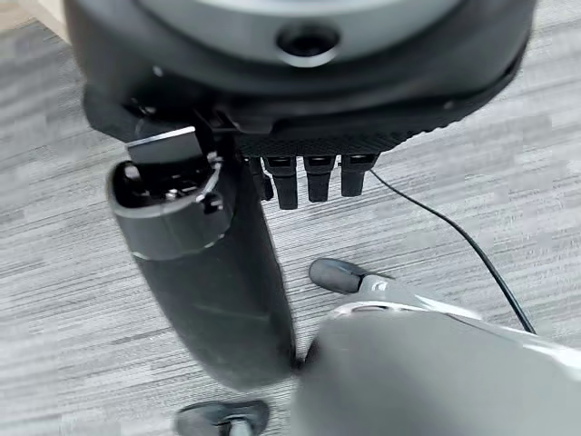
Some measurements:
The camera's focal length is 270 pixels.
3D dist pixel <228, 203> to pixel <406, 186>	60.7 cm
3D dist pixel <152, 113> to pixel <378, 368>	8.9 cm
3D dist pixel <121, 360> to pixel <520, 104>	105.9 cm
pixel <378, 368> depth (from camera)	8.4 cm
